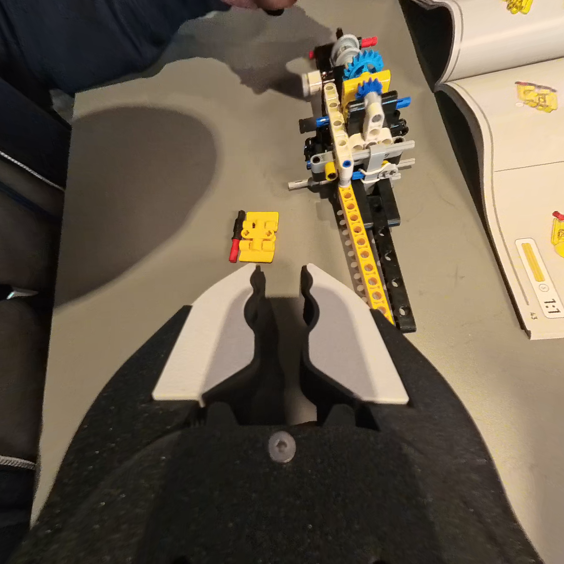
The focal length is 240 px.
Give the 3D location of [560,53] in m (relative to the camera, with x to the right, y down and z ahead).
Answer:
(0.192, -0.158, 0.163)

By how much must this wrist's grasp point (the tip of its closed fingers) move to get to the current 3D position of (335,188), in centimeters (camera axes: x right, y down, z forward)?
(3.6, -5.4, 1.4)

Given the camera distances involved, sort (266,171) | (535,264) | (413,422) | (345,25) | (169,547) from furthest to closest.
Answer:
(345,25) > (266,171) > (535,264) > (413,422) > (169,547)

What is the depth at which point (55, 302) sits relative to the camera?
183 millimetres

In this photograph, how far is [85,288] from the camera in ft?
0.60

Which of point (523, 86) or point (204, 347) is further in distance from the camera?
point (523, 86)

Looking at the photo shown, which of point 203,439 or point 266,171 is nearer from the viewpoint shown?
point 203,439

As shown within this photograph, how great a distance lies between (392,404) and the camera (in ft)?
0.20

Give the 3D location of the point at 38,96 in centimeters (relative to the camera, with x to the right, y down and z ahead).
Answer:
(-26.4, -20.2, 25.7)

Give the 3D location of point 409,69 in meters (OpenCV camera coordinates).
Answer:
(0.106, -0.177, 0.197)

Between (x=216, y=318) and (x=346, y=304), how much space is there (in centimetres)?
5.2

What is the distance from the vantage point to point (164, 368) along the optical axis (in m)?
0.07

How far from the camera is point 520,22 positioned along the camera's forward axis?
0.497 ft

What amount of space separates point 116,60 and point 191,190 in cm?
18.2

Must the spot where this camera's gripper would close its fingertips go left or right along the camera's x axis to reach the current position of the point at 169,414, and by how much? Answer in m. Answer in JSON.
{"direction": "left", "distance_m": 0.028}

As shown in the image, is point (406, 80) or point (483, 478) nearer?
point (483, 478)

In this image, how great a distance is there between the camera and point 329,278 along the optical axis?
114 mm

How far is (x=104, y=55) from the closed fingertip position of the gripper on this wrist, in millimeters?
295

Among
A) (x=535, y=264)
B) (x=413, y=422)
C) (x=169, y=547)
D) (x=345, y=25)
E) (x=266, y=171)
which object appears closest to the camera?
(x=169, y=547)

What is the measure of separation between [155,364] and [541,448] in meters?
0.17

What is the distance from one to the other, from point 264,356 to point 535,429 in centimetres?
14.0

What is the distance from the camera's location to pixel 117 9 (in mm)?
210

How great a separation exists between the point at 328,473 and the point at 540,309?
15.5 centimetres

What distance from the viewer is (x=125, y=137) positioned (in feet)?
0.75

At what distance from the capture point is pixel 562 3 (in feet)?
0.48

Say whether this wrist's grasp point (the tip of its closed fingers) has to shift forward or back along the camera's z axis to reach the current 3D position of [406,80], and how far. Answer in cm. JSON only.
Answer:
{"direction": "forward", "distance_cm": 5.0}

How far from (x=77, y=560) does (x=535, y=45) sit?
30.9 cm
